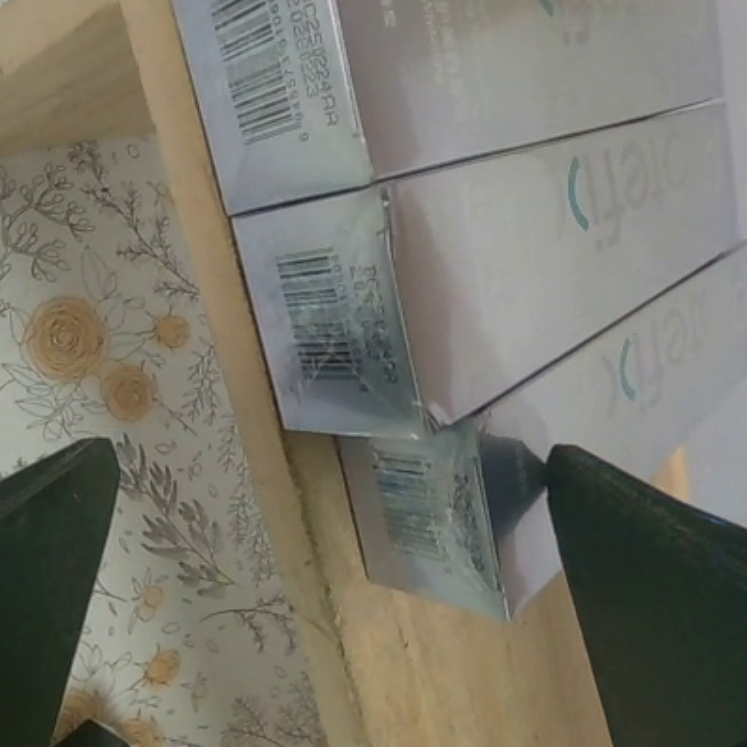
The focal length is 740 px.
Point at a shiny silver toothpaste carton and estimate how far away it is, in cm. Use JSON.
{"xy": [411, 298], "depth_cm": 11.9}
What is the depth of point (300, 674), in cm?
44.3
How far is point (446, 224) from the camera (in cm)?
12.4
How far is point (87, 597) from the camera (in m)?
0.14
